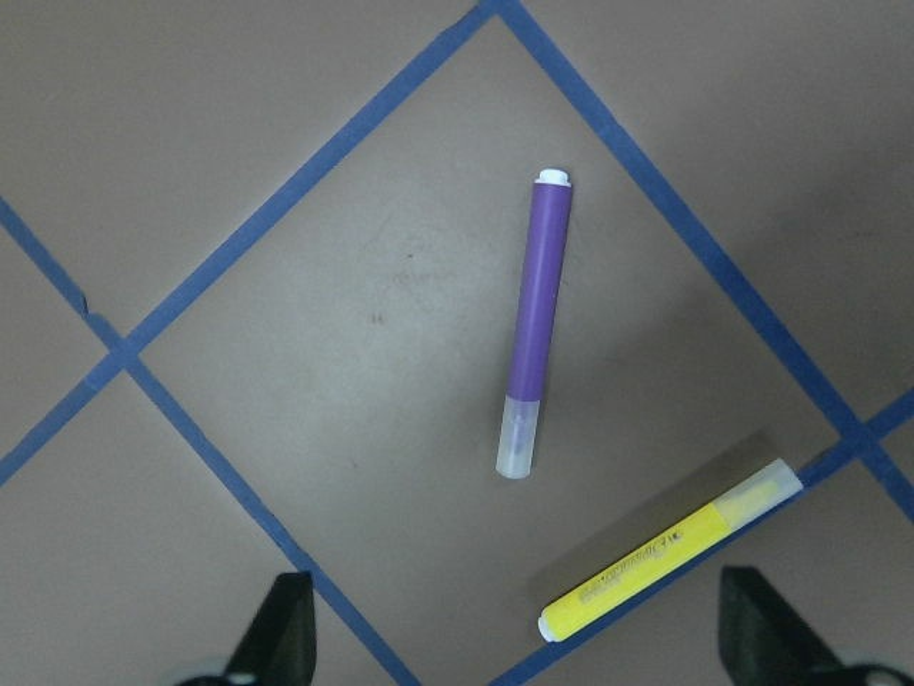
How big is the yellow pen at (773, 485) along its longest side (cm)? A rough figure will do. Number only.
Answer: 13
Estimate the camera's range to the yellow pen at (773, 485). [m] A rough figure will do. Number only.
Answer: 0.28
